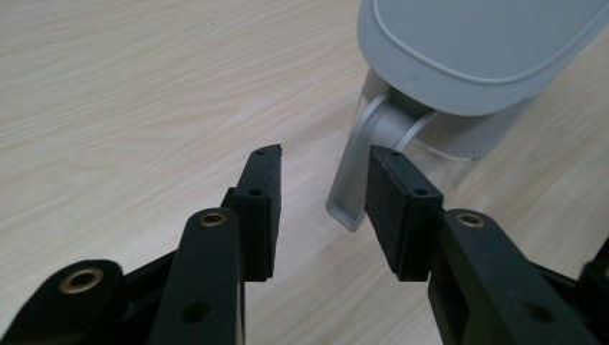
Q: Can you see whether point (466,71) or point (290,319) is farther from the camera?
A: I think point (290,319).
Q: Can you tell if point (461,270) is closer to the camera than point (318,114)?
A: Yep
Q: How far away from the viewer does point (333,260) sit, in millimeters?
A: I'd estimate 183mm.
